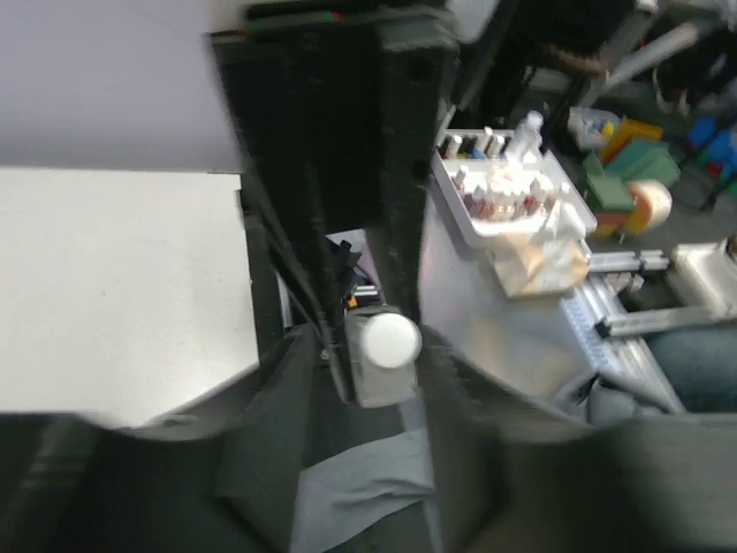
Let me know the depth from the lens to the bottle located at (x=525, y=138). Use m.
0.871 meters, roughly.
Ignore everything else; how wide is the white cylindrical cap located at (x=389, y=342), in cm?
About 1.8 centimeters across.
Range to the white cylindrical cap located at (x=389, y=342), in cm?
13.4 centimeters or so.
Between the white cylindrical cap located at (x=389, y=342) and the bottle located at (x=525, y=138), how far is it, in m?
Around 0.847 meters, point to point.
